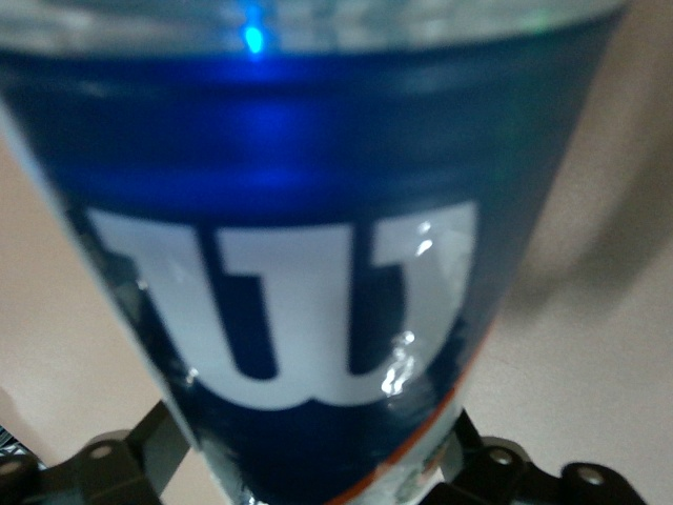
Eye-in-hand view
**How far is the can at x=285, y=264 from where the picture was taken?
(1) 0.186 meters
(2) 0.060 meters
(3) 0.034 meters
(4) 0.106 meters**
4

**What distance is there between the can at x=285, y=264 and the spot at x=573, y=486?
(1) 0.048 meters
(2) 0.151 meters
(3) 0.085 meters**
3

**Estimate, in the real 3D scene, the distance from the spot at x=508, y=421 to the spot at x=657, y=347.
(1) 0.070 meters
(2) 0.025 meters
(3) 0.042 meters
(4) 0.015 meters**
1

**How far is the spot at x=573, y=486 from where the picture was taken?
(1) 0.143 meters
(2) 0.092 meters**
2

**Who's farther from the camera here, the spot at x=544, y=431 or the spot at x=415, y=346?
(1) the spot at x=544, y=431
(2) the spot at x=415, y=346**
1

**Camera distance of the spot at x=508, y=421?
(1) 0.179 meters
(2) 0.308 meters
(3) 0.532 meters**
1

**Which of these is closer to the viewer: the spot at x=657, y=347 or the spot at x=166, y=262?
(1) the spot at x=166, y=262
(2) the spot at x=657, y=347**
1

